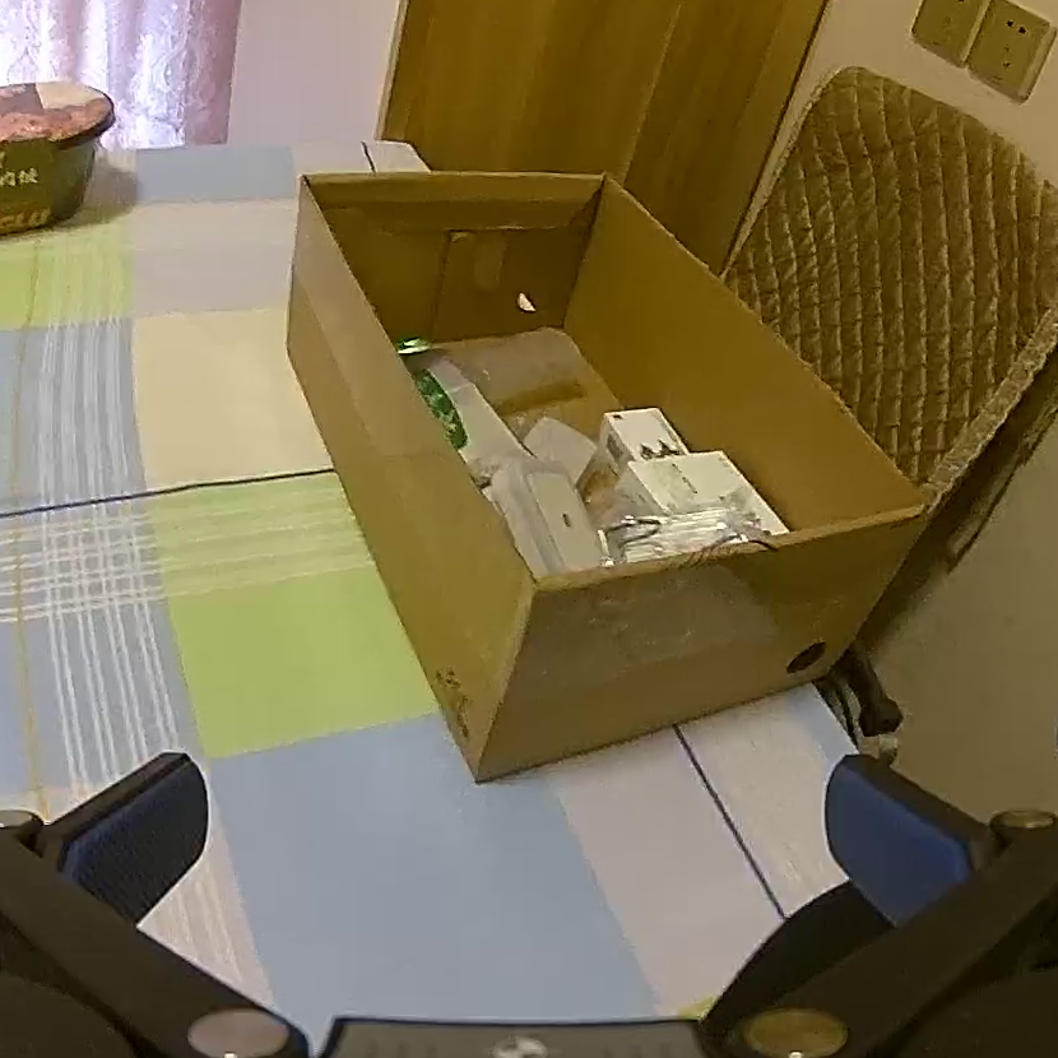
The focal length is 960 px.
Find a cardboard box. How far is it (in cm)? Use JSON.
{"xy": [585, 660], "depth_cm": 37.3}
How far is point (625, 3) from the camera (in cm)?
87.2
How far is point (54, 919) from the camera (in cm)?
7.2
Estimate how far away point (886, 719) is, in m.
0.530
